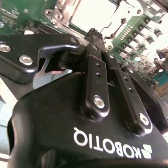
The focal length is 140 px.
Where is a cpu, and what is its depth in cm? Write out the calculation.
Pixel: (92, 12)
Edges: (78, 6), (110, 22)
Size in pixels = sqrt((110 - 78)^2 + (22 - 6)^2) = 36 px
Actual size ≈ 4.2 cm
Distance from the camera = focal length * actual size / size in pixels = 140 * 4.2 / 36 = 16.3 cm
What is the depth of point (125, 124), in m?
0.080
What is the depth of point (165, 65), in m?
0.211
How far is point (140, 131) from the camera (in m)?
0.076
